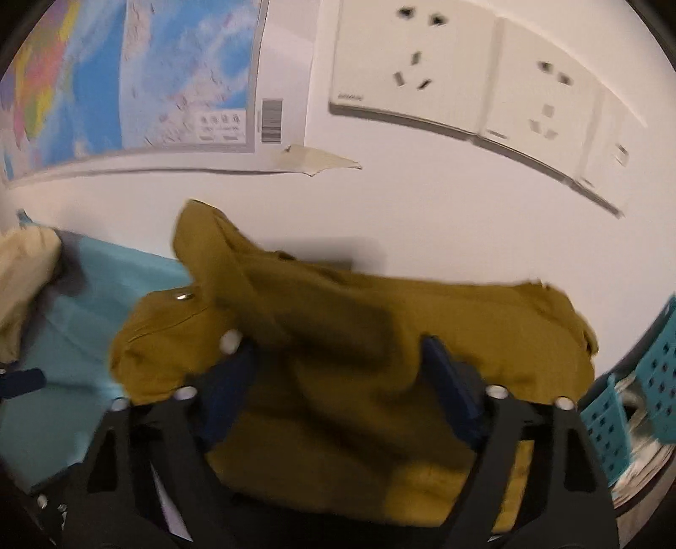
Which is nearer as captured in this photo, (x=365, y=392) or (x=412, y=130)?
(x=365, y=392)

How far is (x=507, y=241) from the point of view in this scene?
154mm

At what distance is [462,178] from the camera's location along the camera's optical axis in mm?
137

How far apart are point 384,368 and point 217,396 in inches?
2.65

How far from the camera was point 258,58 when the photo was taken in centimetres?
11.3

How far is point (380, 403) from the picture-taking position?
0.326 feet

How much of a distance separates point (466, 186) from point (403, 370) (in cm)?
11.4

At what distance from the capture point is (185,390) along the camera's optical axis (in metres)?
0.064

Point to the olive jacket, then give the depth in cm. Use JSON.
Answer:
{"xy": [359, 330], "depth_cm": 10.7}

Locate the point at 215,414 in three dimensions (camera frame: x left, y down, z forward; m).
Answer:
(0.035, 0.040, 0.062)

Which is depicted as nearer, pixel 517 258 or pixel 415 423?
pixel 415 423

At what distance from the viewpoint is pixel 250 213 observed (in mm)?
176

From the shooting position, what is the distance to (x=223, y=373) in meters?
0.076

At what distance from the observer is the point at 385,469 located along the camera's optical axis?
0.299ft

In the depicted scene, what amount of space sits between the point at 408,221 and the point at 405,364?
9.4cm

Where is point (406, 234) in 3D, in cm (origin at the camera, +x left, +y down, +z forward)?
(-4.6, -2.7, 16.6)

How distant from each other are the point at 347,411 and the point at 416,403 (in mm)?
30

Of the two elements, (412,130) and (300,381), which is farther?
(412,130)
